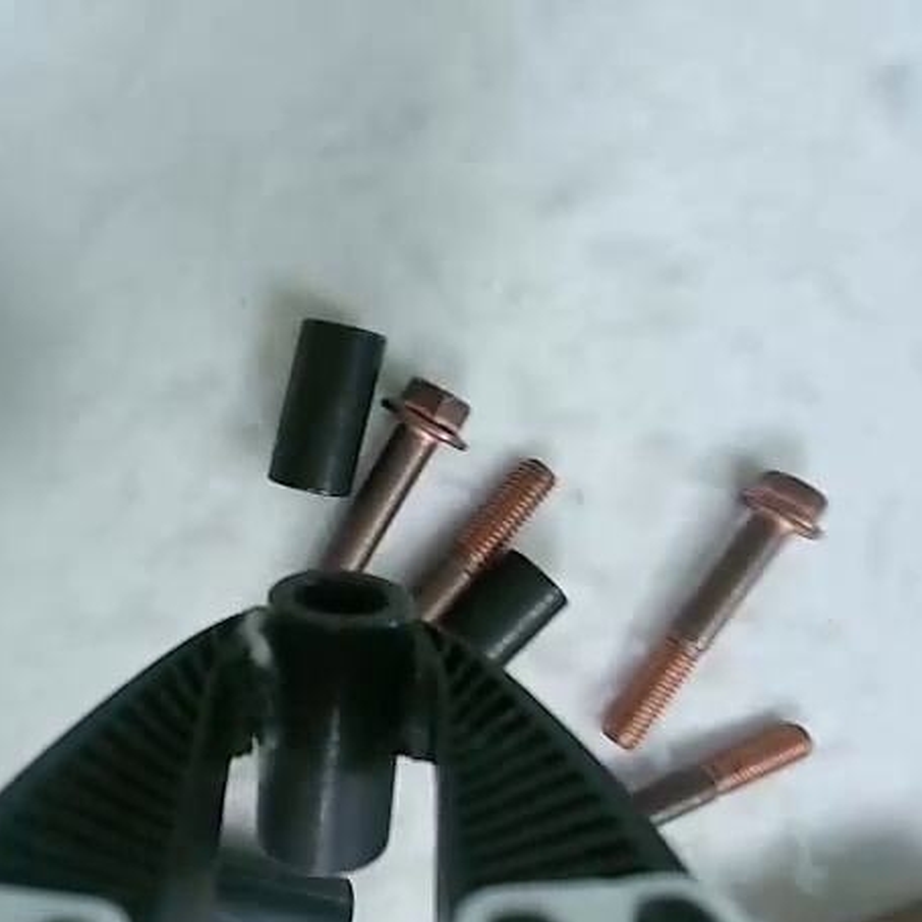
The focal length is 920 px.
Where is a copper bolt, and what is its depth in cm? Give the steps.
Position in the image: (784, 507)
Edge pixels: (604, 717), (806, 483)
Apparent size = √((806 - 604)² + (717 - 483)²) = 309 px
Actual size ≈ 7.1 cm
Depth = focal length × actual size / apparent size = 920 × 7.1 / 309 = 21.1 cm
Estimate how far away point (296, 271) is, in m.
0.19
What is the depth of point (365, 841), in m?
0.12
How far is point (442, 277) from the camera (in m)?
0.19
